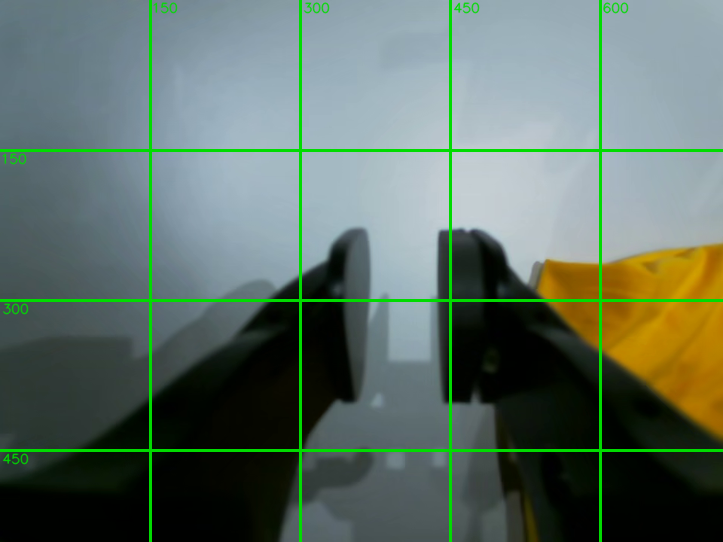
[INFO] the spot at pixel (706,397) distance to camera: 195 millimetres
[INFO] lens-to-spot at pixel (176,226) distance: 194 millimetres
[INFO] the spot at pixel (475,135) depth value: 198 millimetres
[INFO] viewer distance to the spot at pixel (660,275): 157 millimetres
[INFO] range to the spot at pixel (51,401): 194 millimetres
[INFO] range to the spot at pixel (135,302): 194 millimetres
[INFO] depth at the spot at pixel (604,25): 200 millimetres
